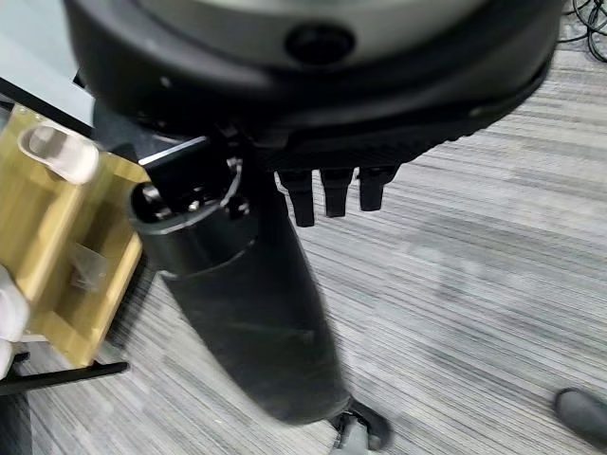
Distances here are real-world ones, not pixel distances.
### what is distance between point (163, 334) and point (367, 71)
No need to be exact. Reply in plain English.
I'd say 97 centimetres.

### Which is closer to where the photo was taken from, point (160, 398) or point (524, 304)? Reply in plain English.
It looks like point (524, 304) is nearer.

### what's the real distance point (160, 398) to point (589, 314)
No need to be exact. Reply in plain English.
Just about 100 centimetres.

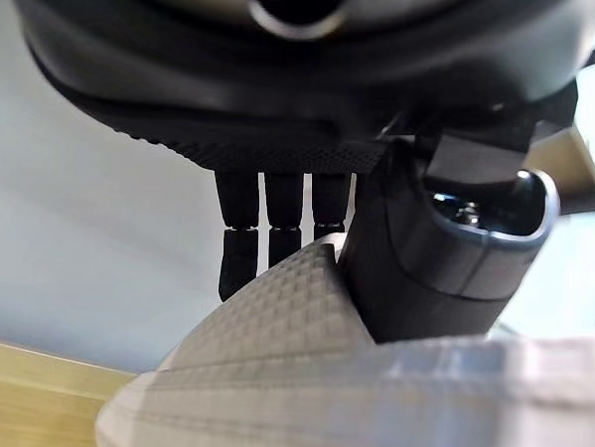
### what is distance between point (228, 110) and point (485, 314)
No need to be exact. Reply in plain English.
I'd say 6 centimetres.

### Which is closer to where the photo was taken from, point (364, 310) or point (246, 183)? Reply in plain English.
It looks like point (364, 310) is nearer.

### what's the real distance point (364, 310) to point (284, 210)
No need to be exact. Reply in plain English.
Just about 9 centimetres.

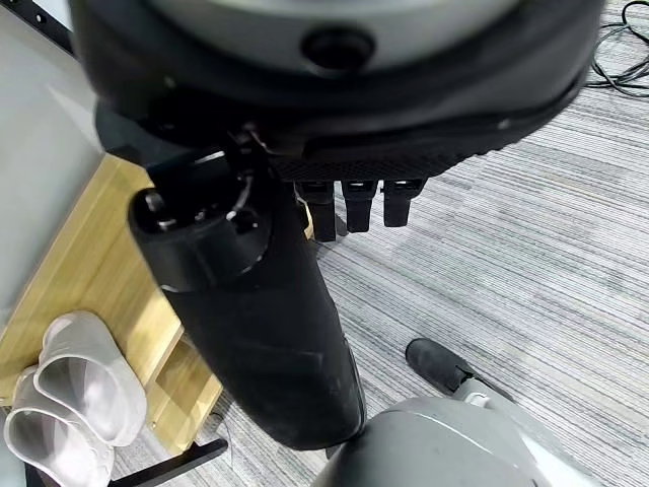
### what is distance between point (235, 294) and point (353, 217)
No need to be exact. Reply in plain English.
I'd say 10 centimetres.

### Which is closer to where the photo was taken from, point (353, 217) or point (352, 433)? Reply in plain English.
It looks like point (352, 433) is nearer.

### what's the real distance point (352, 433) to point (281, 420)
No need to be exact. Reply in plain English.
Just about 3 centimetres.

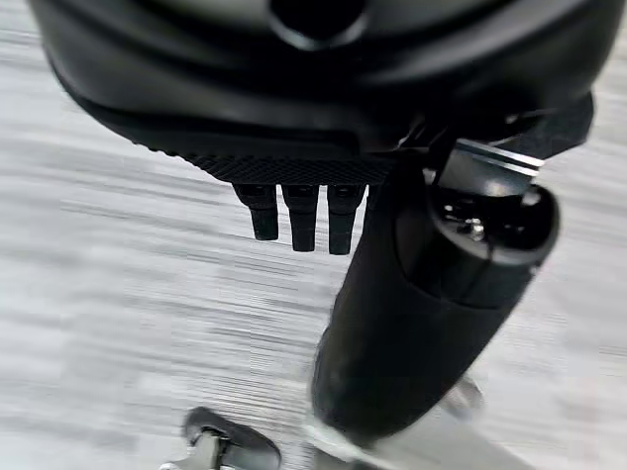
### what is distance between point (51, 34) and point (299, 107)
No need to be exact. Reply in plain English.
I'd say 4 centimetres.

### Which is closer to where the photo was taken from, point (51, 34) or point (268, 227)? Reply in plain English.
It looks like point (51, 34) is nearer.

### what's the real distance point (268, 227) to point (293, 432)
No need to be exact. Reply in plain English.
Just about 50 centimetres.

